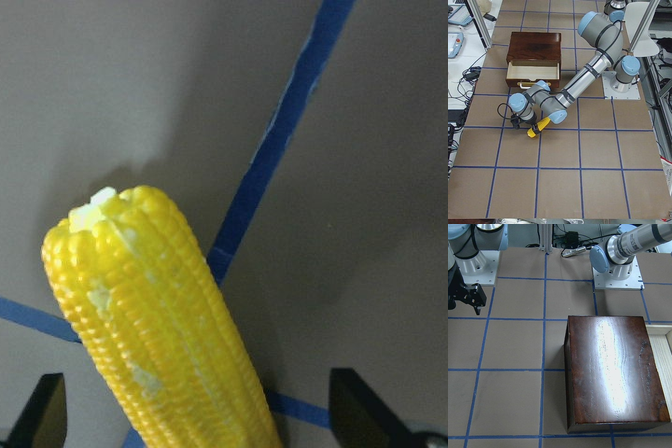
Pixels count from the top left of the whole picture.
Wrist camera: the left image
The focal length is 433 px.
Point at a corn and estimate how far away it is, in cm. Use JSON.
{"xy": [157, 327], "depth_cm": 13.3}
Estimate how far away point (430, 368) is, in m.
0.189
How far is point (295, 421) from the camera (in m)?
0.201
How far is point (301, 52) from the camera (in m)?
0.152
